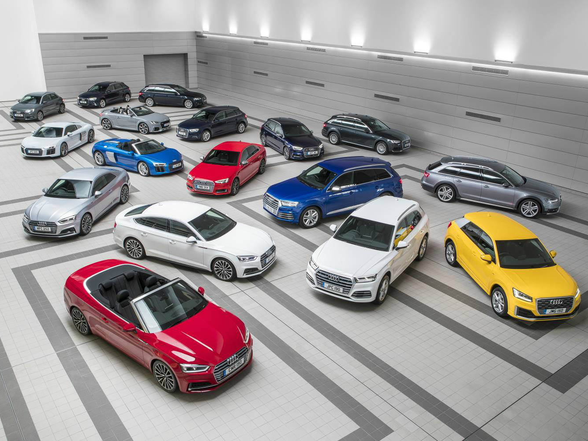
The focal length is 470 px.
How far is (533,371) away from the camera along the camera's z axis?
338 inches

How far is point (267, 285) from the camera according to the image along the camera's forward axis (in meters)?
11.0

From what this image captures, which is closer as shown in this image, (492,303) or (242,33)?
(492,303)

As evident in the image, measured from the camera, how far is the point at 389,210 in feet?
37.6

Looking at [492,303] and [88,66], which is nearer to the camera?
[492,303]

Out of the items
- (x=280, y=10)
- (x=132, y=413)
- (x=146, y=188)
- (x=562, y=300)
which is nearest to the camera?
(x=132, y=413)

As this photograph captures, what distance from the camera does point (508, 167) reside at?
50.8 ft

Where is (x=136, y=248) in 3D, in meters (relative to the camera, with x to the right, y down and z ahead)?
(-3.94, 0.71, 11.79)

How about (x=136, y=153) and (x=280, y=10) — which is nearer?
(x=136, y=153)

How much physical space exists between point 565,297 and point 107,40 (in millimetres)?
30379

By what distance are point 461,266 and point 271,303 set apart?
5.01m

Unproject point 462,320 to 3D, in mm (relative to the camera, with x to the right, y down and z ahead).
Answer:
(3562, 2113, 9995)

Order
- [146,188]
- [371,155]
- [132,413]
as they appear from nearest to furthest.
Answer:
1. [132,413]
2. [146,188]
3. [371,155]

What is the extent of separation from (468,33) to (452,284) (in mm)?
11436

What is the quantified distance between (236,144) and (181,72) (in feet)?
66.0

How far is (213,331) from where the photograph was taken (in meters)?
8.02

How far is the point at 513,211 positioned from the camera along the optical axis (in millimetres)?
15271

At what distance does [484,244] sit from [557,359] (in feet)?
9.45

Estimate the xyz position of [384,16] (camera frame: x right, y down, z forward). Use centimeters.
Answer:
(401, -904, 2093)

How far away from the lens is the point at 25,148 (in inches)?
733

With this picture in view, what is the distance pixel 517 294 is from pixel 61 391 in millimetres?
8672

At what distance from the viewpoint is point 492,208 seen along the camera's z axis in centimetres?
1558

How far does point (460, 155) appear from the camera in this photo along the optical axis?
63.5ft
